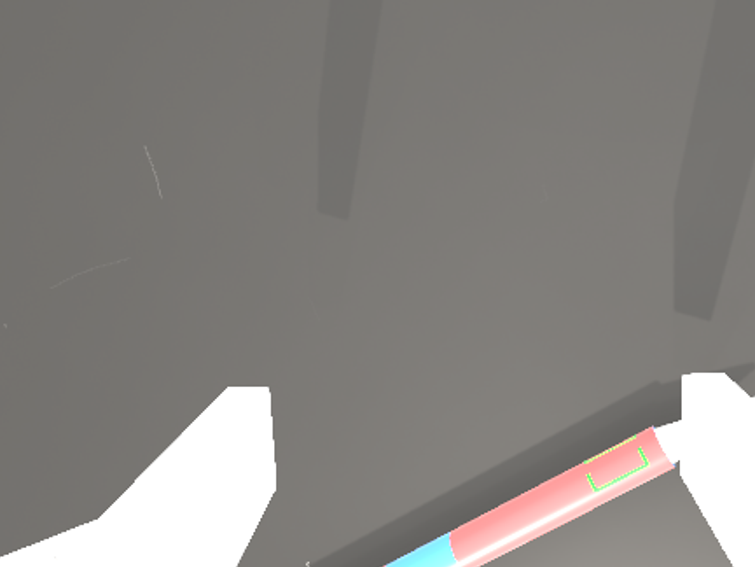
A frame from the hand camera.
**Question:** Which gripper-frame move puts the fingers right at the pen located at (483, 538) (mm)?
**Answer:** To land the fingertips on the pen located at (483, 538), translate the gripper 1 mm to the right, 31 mm down and 17 mm forward.

